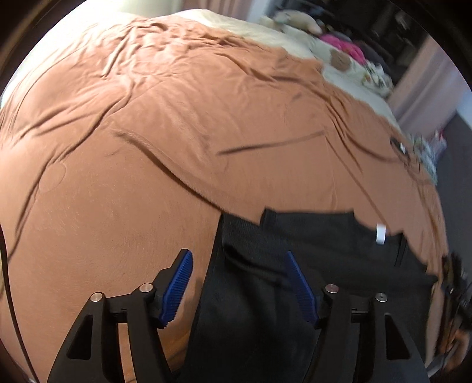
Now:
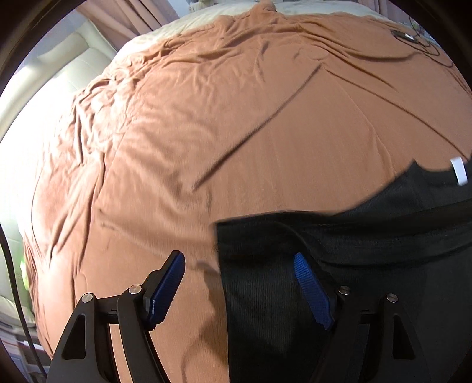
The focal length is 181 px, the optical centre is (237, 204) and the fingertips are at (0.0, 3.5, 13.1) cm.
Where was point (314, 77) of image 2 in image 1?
[316, 137]
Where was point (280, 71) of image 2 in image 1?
[297, 120]
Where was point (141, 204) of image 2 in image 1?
[167, 140]
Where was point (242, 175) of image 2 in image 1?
[252, 166]
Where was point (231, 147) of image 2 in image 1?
[249, 145]
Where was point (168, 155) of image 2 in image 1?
[202, 122]
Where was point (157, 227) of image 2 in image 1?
[180, 163]
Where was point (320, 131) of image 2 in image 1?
[304, 169]
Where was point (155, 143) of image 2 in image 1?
[193, 107]
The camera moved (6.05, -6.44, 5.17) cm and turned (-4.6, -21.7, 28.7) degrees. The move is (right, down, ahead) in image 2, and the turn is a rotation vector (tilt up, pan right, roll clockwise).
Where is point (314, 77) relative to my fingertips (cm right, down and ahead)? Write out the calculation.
Match in image 1: (316, 137)
Lens distortion: too large to triangulate
Depth ≈ 17.7 cm
Right of the camera ≈ 10.1 cm
Down from the camera ≈ -16.5 cm
From the fingertips = (right, down, depth) − fingertips = (10.1, -16.5, 17.7) − (0.0, 3.5, 13.1) = (10.1, -20.0, 4.6) cm
If I closed now, would that point be between the fingertips? no
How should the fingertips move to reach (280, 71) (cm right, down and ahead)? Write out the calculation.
Match in image 1: (297, 120)
Lens distortion: too large to triangulate
Depth ≈ 19.5 cm
Right of the camera ≈ 5.9 cm
Down from the camera ≈ -18.3 cm
From the fingertips = (right, down, depth) − fingertips = (5.9, -18.3, 19.5) − (0.0, 3.5, 13.1) = (5.9, -21.8, 6.4) cm
If I closed now, would that point be between the fingertips? no
